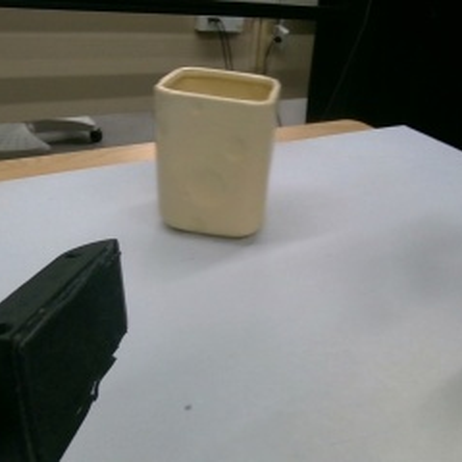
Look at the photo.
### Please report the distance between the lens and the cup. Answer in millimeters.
264 millimeters

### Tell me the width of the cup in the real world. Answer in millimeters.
78 millimeters

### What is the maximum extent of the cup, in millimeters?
129 millimeters

